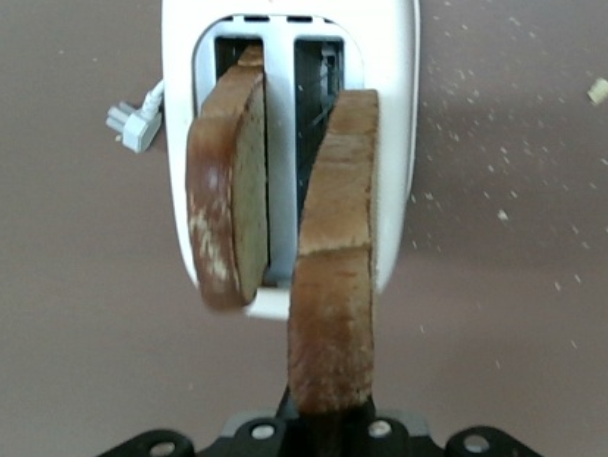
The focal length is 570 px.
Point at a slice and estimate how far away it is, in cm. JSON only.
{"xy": [226, 172], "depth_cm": 23.1}
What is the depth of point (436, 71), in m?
0.438
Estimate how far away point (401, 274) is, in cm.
48.9
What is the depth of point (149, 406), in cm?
55.1
